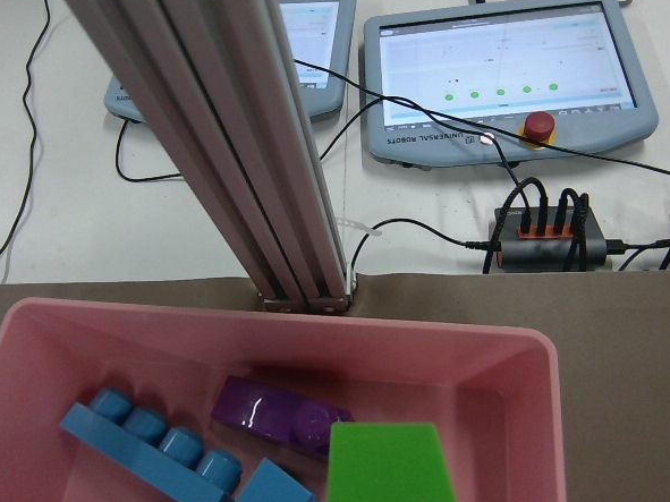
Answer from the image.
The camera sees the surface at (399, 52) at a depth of 629 millimeters.
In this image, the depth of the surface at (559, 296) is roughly 387 millimeters.
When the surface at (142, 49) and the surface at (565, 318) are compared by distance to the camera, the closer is the surface at (142, 49).
